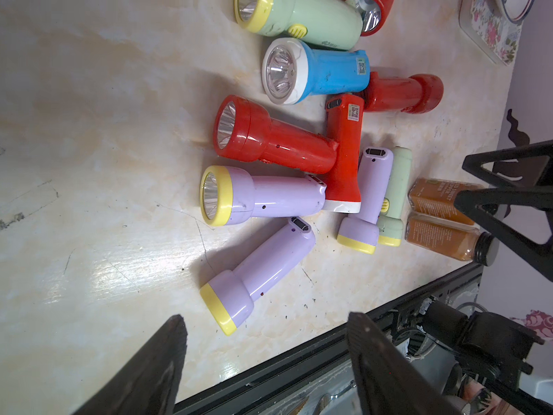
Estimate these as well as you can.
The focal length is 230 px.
pixel (440, 309) depth from viewpoint	46.2 cm
pixel (400, 208) observed depth	31.6 cm
pixel (533, 308) camera depth	61.7 cm
pixel (226, 140) z distance from camera	17.8 cm
pixel (436, 101) distance from viewpoint	30.4 cm
camera range to pixel (83, 231)	15.9 cm
